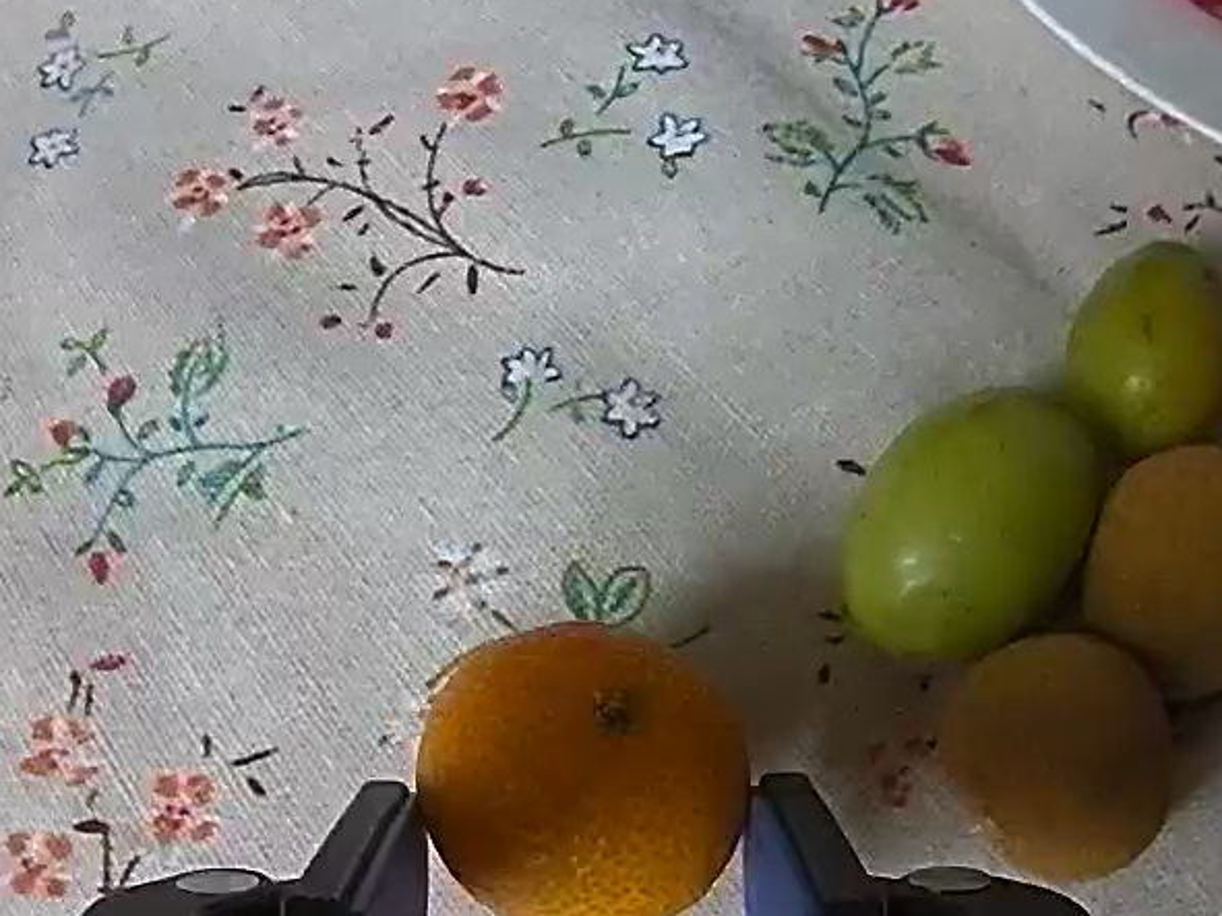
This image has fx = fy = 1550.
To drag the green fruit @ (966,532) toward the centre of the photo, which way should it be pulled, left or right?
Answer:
left
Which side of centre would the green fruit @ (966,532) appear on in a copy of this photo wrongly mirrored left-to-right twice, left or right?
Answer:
right
